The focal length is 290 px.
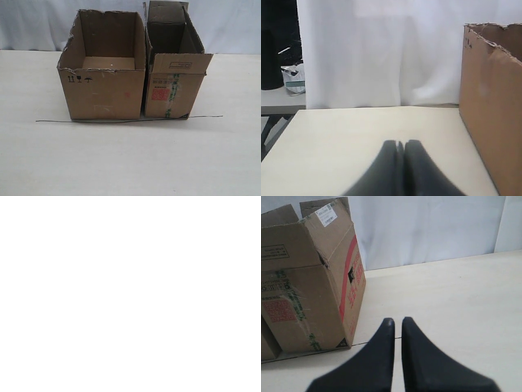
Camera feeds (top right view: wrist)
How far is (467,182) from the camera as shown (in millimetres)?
437

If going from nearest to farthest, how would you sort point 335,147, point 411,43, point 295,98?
point 335,147 → point 411,43 → point 295,98

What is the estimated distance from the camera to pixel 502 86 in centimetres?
35.8

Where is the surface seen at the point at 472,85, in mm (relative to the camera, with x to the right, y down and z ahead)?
(144, -22, 503)

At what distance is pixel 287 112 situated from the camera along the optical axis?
84.7 cm

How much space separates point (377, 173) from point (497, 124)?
33.9cm

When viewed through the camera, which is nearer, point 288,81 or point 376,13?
point 376,13

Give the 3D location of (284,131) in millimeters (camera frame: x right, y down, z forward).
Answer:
(-226, 71, 627)

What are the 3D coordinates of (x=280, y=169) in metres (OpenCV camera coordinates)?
(-0.186, 0.121, 0.502)

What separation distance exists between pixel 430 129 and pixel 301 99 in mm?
456

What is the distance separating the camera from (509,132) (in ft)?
1.147

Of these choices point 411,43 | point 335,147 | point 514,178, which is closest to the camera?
point 514,178

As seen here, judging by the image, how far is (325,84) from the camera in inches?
27.36

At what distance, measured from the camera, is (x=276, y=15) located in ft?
3.797

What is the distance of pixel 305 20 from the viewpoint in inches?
24.76

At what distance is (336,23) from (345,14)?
30 mm

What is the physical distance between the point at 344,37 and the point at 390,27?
0.343 feet

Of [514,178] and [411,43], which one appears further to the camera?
[411,43]

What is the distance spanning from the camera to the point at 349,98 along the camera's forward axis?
71.0cm

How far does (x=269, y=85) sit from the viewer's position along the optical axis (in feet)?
3.209

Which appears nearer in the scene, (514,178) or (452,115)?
(514,178)

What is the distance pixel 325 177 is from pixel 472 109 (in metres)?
0.281

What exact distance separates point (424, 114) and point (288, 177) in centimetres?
31.5
